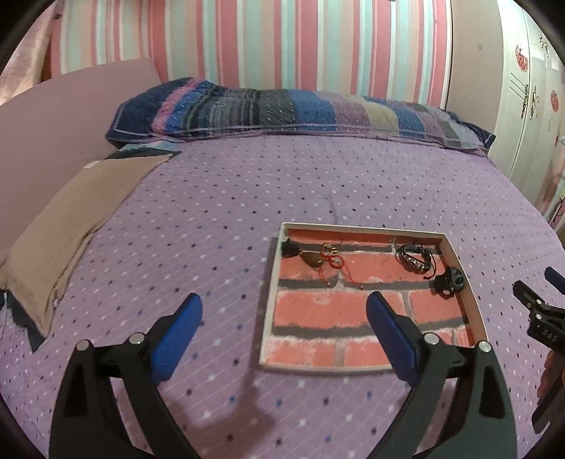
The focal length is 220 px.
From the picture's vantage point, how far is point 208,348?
242 mm

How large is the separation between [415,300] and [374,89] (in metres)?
1.560

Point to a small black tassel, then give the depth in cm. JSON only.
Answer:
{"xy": [290, 247], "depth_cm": 35.8}

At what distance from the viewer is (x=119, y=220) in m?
0.441

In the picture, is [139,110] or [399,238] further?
[139,110]

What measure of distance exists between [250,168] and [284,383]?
54.9 centimetres

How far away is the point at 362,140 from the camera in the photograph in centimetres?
82.8

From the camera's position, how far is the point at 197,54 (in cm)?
105.7

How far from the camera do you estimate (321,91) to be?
1.278 meters

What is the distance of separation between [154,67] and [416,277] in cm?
187.9

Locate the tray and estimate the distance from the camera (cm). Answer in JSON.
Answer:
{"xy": [270, 300], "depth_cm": 27.3}

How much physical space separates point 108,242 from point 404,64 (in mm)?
1942

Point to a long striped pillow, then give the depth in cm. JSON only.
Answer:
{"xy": [283, 109], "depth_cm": 84.4}

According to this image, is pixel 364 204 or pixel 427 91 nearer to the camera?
pixel 364 204

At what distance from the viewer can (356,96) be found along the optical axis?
3.699 feet

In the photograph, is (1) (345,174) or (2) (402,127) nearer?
(1) (345,174)

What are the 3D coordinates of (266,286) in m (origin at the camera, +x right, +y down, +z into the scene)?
(-0.024, 0.084, 0.324)

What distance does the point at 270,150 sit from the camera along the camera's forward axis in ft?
2.364

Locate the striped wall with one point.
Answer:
[247, 39]

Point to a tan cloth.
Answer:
(71, 226)

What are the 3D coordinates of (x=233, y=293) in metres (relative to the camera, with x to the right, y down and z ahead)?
(-0.073, 0.092, 0.312)

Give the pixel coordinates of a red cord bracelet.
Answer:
(330, 263)

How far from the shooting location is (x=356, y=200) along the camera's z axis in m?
0.488
